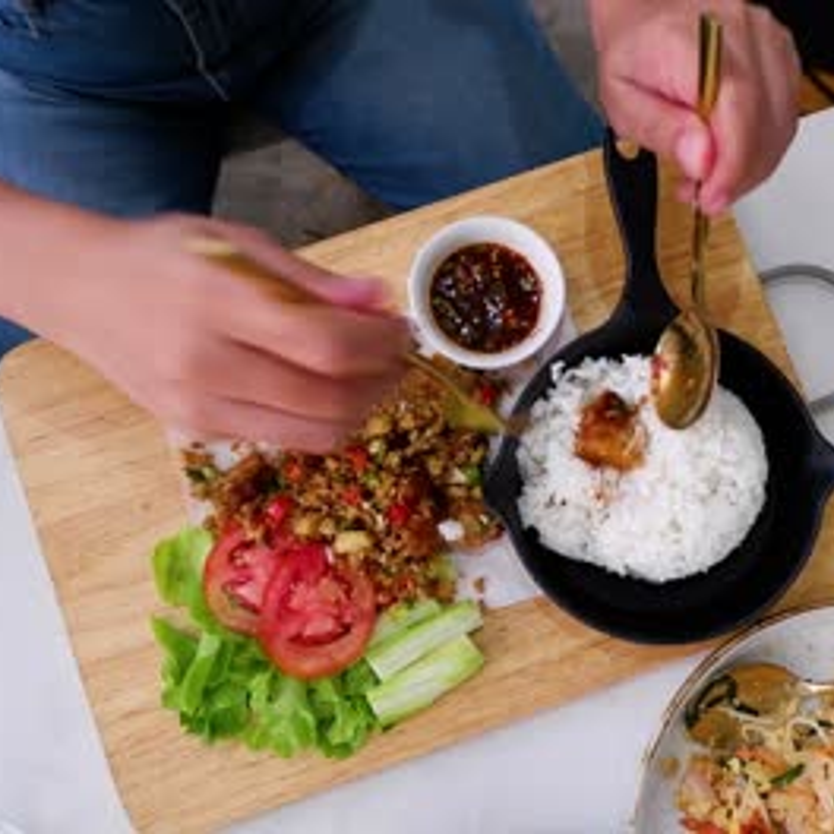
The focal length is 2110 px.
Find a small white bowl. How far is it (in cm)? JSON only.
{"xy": [500, 238], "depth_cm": 101.7}
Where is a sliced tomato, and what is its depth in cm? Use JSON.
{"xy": [314, 614], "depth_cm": 99.8}
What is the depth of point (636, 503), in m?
0.989
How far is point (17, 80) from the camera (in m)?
1.104
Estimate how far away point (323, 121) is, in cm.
115.5
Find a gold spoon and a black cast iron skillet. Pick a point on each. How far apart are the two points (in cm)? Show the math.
Gold spoon: at (797, 690), depth ≈ 98.1 cm
Black cast iron skillet: at (762, 399), depth ≈ 101.1 cm
Offset in the image plane ≈ 13.6 cm
Depth offset = 101.1 - 98.1 = 3.0 cm
Straight-line distance = √(offset in the image plane² + depth offset²) = √(13.6² + 3.0²) = 13.9 cm
